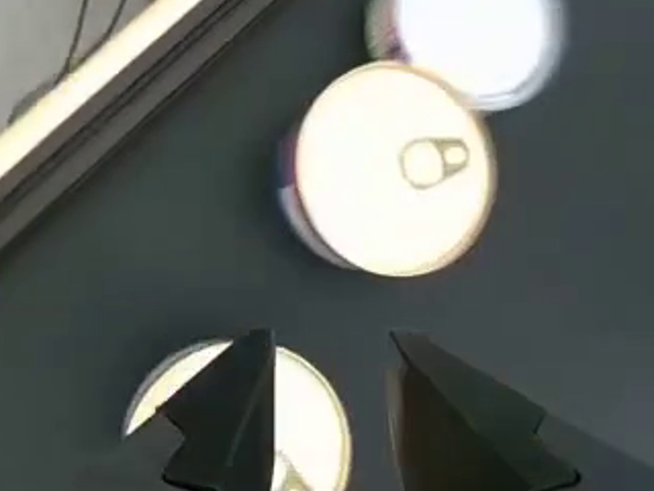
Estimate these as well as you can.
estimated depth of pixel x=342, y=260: 0.271 metres
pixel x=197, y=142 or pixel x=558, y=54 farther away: Pixel x=558, y=54
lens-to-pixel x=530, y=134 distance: 0.348 metres
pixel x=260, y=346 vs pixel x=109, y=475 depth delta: 0.037 metres
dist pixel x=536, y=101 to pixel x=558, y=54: 0.030 metres
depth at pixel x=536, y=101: 0.350 metres
